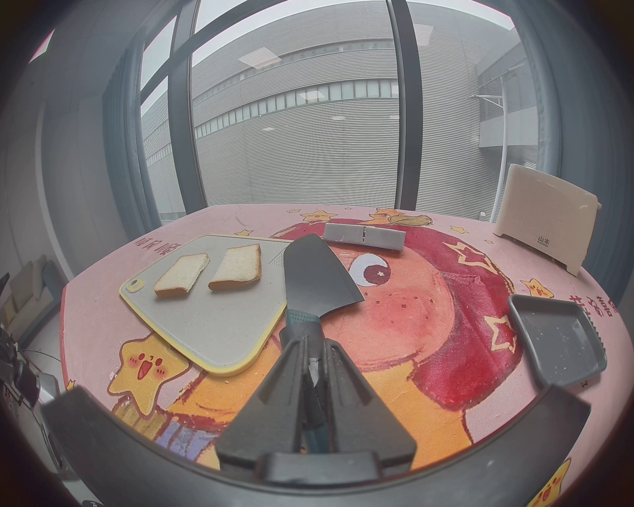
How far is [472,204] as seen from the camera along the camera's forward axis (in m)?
0.588

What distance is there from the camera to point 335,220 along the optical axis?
0.363 m

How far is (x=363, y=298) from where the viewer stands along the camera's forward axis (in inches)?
5.70

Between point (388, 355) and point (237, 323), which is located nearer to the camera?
point (388, 355)

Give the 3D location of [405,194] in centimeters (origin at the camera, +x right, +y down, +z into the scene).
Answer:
(34.5, -23.0, 60.5)

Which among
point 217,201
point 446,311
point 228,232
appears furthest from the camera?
point 217,201

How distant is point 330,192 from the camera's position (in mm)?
845

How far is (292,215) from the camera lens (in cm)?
41.6

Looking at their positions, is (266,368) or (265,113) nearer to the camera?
(266,368)

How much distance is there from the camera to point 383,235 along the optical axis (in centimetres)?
22.3

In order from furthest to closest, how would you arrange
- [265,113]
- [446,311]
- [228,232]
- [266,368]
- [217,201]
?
[217,201]
[265,113]
[228,232]
[446,311]
[266,368]

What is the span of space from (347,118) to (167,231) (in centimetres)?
81.8

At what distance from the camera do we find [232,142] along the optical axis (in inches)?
34.61

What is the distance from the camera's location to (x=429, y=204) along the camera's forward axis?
66.4 centimetres

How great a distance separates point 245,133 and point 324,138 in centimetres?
48.0

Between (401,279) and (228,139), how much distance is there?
3.934ft

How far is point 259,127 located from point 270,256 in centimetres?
92.4

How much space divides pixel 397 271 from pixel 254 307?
0.159m

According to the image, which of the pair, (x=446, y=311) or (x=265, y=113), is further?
(x=265, y=113)

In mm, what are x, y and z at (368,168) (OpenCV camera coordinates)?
(237, -394, 726)

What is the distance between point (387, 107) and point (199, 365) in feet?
3.050

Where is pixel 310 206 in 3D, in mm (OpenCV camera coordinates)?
(-18, -137, 483)

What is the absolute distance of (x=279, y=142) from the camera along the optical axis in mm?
798
